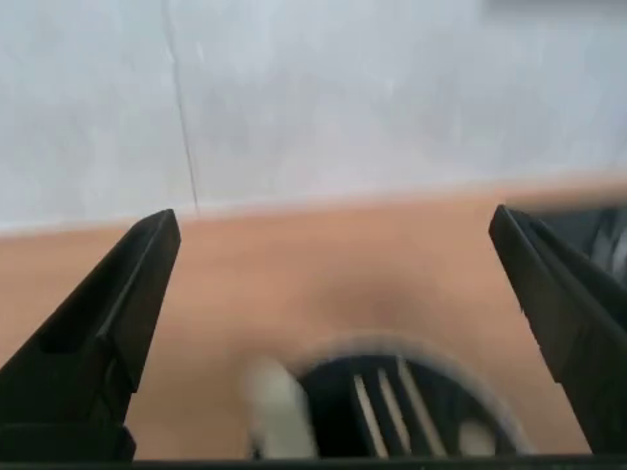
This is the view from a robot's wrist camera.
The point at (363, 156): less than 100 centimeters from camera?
Yes.
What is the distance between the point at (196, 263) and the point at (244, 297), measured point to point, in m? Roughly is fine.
Close to 0.09 meters.
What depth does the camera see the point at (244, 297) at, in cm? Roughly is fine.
That's 54 centimeters.
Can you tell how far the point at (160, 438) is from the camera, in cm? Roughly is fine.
I'd estimate 40 centimeters.
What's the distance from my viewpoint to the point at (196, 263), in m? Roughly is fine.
It's roughly 0.57 meters from the lens.
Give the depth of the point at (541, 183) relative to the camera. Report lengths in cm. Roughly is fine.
That's 83 centimeters.
